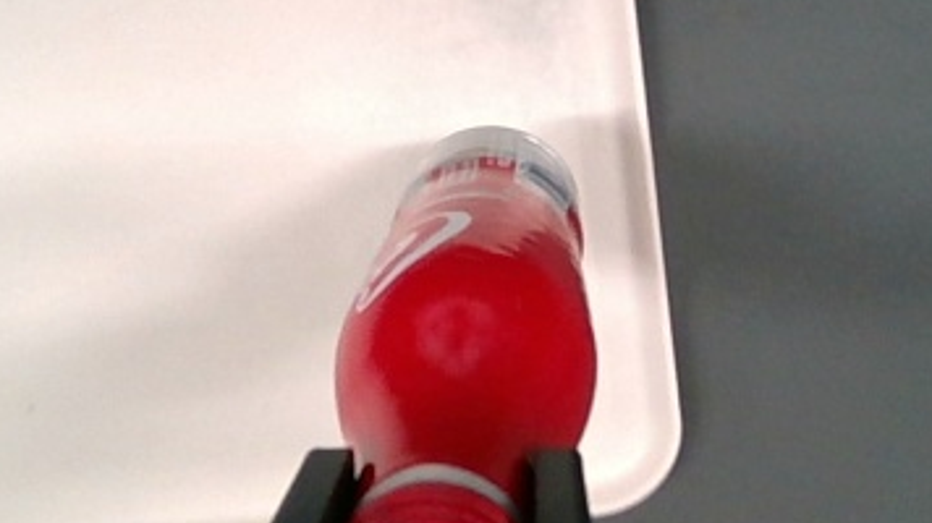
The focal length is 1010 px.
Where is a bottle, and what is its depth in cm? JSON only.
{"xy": [464, 370], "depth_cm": 16.3}
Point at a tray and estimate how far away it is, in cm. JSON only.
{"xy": [40, 126], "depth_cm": 35.7}
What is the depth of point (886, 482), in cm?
37.5
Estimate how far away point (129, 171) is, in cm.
35.9
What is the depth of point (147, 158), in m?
0.358
